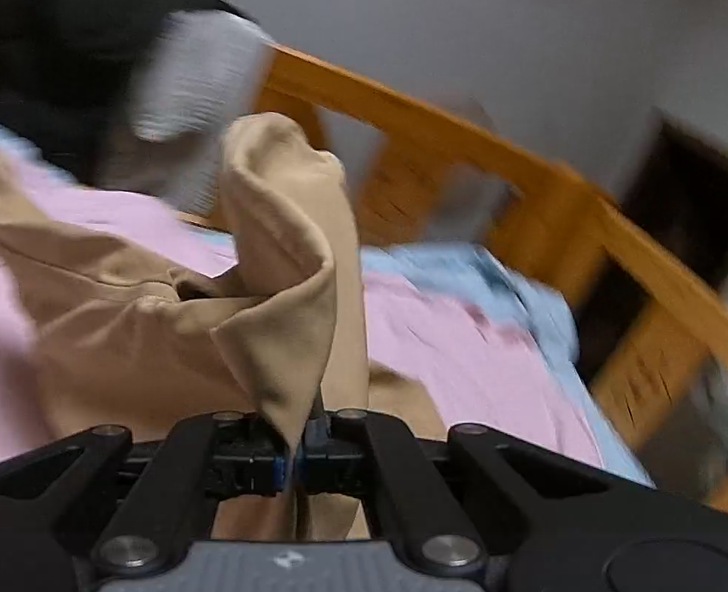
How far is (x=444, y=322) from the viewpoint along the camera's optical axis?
2.449 ft

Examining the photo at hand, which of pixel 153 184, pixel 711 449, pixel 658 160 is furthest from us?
pixel 658 160

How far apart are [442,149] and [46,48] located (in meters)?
0.653

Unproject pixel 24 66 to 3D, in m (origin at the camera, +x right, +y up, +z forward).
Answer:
(-0.556, 0.375, 0.725)

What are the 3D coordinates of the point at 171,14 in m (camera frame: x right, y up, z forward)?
(-0.330, 0.493, 0.828)

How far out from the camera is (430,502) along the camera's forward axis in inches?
2.89

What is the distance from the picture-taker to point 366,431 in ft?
0.336

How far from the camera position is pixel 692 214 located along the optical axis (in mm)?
2421

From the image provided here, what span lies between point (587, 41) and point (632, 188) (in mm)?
854

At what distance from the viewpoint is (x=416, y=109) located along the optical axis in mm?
718

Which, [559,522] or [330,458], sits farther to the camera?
[330,458]

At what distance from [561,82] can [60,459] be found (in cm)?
284.7

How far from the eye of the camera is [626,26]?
238.1cm

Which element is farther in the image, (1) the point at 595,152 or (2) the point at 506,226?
(1) the point at 595,152

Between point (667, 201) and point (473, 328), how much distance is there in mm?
2366

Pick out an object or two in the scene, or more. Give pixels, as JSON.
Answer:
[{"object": "tan jacket", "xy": [285, 264]}]

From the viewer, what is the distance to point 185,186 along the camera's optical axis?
1.095 meters

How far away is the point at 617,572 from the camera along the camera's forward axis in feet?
0.181
